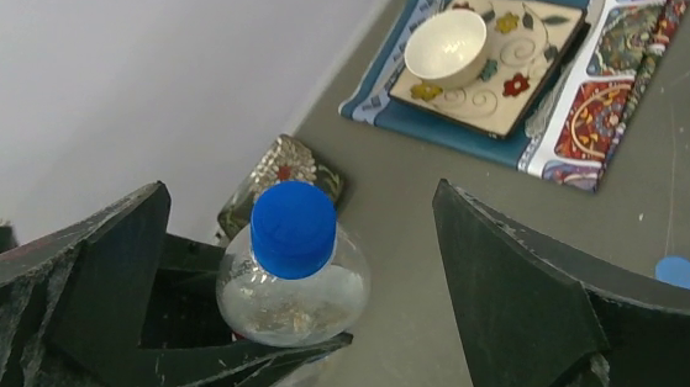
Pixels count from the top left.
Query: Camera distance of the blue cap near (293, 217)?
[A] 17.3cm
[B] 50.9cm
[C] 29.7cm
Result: [A]
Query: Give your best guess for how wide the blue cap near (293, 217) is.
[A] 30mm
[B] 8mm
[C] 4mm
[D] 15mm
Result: [A]
